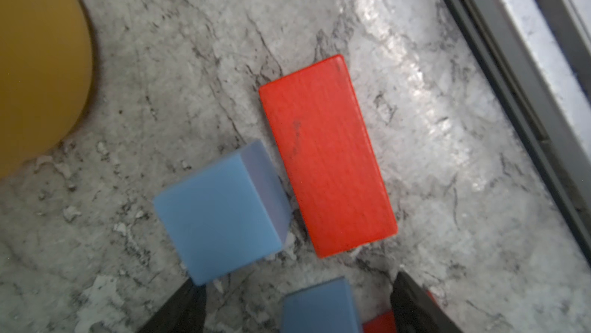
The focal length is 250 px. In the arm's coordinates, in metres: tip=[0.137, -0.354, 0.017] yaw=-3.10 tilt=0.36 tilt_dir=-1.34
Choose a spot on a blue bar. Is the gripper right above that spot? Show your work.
Blue bar: pixel (319, 322)
Going straight down, the gripper lands at: (295, 274)
Error right in the picture ~ 0.009 m
Error up in the picture ~ -0.007 m
Picture right, in the arm's axes = (cos(yaw), sin(yaw)) = (cos(-3.10), sin(-3.10)) = (-0.999, -0.042)
Picture up, in the arm's axes = (-sin(yaw), cos(yaw)) = (0.042, -0.999)
Move = error right * picture right + error up * picture up = 0.009 * (-0.999, -0.042) + (-0.007) * (0.042, -0.999) = (-0.009, 0.007) m
Target = tip + move = (0.137, -0.354) + (-0.009, 0.007) = (0.128, -0.347) m
Distance to move = sqrt((-0.009)**2 + 0.007**2) = 0.011 m
Lined up (within 0.02 m)? 0.011 < 0.02, so yes
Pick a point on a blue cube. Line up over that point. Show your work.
Blue cube: pixel (223, 217)
Going straight down, the gripper lands at: (295, 274)
Error right in the picture ~ -0.019 m
Error up in the picture ~ 0.033 m
Picture right, in the arm's axes = (cos(yaw), sin(yaw)) = (cos(-3.10), sin(-3.10)) = (-0.999, -0.042)
Picture up, in the arm's axes = (-sin(yaw), cos(yaw)) = (0.042, -0.999)
Move = error right * picture right + error up * picture up = -0.019 * (-0.999, -0.042) + 0.033 * (0.042, -0.999) = (0.020, -0.032) m
Target = tip + move = (0.137, -0.354) + (0.020, -0.032) = (0.157, -0.386) m
Distance to move = sqrt(0.020**2 + (-0.032)**2) = 0.038 m
Lined up already (within 0.02 m)? 0.038 >= 0.02, so no
